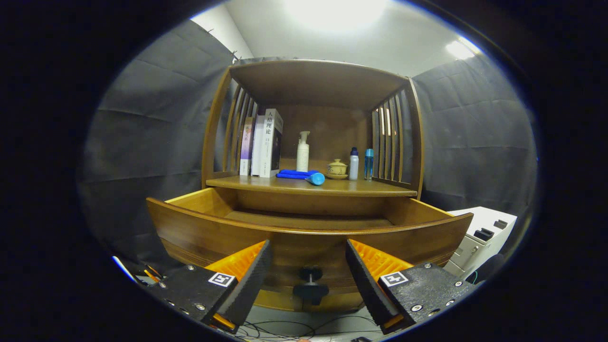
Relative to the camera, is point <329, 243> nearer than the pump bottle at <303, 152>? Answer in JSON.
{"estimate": true}
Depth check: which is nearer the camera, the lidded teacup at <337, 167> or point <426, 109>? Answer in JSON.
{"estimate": "lidded teacup at <337, 167>"}
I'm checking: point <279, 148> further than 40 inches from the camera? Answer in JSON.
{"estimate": false}
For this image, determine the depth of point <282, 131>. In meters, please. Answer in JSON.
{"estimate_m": 0.650}
